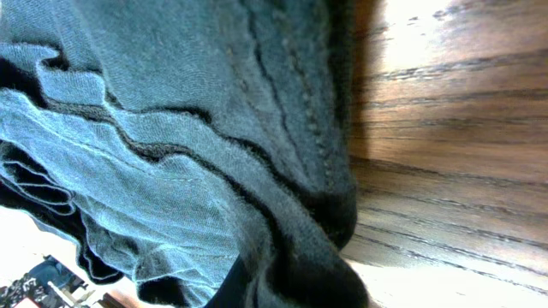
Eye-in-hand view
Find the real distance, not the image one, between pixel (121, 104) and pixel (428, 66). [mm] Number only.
84

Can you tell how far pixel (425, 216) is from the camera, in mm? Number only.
61

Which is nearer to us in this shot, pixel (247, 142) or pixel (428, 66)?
pixel (428, 66)

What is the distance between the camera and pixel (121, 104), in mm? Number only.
87

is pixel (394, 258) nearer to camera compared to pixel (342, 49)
no

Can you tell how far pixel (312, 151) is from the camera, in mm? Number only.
63

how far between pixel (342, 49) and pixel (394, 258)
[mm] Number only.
56

